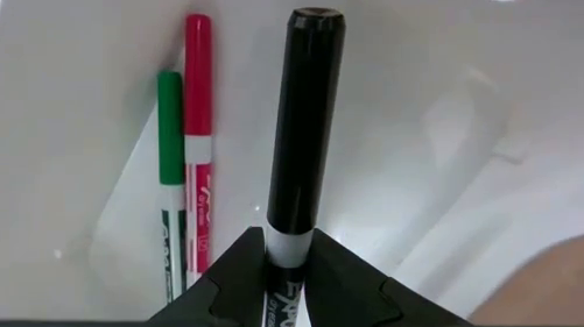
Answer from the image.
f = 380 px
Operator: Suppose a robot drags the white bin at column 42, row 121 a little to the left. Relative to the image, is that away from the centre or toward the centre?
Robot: away from the centre
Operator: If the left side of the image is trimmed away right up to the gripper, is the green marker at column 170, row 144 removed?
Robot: yes
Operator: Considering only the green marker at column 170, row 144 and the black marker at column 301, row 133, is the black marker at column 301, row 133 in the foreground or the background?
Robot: the foreground
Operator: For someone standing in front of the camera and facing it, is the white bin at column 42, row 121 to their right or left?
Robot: right
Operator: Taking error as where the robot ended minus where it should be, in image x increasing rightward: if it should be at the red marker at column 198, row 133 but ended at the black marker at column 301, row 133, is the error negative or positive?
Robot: positive
